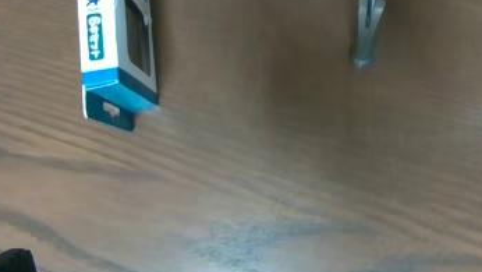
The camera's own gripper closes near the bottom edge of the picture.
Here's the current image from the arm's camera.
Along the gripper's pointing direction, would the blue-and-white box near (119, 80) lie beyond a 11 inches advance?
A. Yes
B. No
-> B
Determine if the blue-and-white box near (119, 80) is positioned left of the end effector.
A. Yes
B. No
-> A
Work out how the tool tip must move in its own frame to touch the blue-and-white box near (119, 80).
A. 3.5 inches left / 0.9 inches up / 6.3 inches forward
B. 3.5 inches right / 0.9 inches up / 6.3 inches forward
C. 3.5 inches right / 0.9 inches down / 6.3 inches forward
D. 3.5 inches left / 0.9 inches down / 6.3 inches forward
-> D
